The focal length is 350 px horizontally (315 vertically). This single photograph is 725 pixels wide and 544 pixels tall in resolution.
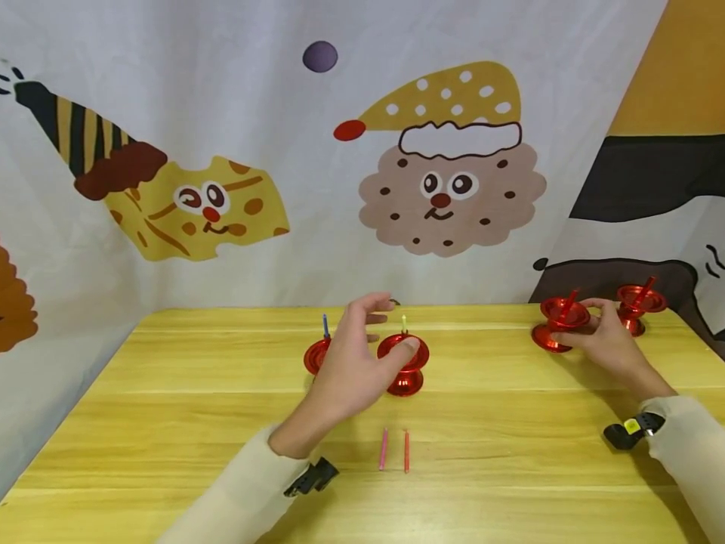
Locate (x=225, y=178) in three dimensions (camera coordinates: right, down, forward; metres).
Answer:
(-0.187, -0.141, 0.494)

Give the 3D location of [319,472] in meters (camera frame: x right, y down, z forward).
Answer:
(-0.041, 0.215, 0.345)

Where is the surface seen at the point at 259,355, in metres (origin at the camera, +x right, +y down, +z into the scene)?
(-0.170, 0.153, 0.594)

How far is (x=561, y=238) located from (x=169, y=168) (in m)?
0.597

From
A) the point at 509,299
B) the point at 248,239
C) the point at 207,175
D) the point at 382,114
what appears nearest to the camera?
the point at 382,114

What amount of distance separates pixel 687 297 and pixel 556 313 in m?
0.294

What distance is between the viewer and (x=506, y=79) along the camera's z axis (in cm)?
39.8

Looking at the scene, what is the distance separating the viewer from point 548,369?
0.554 metres

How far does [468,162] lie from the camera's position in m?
0.474

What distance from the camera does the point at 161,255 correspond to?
598 millimetres

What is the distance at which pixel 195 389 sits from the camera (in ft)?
1.811

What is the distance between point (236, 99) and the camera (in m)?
0.423

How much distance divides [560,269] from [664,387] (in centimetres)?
25.8

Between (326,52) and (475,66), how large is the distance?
0.544ft

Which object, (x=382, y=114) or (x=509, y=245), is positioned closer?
(x=382, y=114)

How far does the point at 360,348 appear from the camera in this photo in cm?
34.3

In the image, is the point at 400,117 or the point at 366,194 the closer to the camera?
the point at 400,117

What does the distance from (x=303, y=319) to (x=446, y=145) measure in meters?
0.422

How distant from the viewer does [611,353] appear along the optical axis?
0.470 m

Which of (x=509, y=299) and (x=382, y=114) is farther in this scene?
(x=509, y=299)

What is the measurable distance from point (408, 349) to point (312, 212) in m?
0.289

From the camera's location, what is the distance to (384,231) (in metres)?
0.562

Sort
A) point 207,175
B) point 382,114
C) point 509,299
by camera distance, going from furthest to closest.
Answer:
point 509,299, point 207,175, point 382,114
